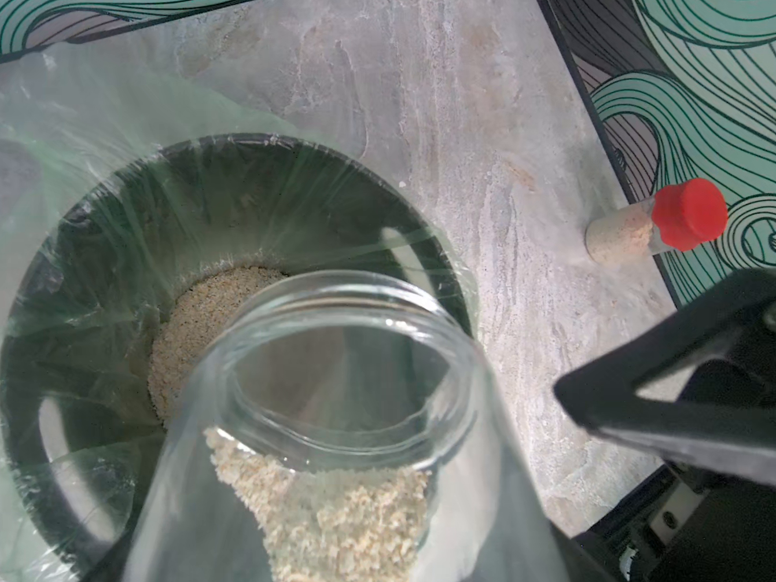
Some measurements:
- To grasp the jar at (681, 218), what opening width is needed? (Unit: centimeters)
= 6.2
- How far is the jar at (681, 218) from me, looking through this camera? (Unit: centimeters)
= 41.4
